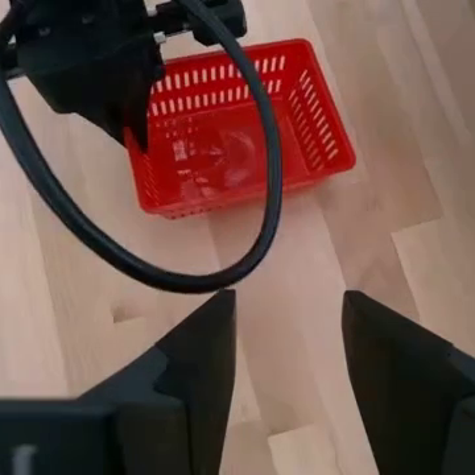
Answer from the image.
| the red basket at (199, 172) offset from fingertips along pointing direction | 10.2 inches |
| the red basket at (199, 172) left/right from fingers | Left: 2.1 inches |
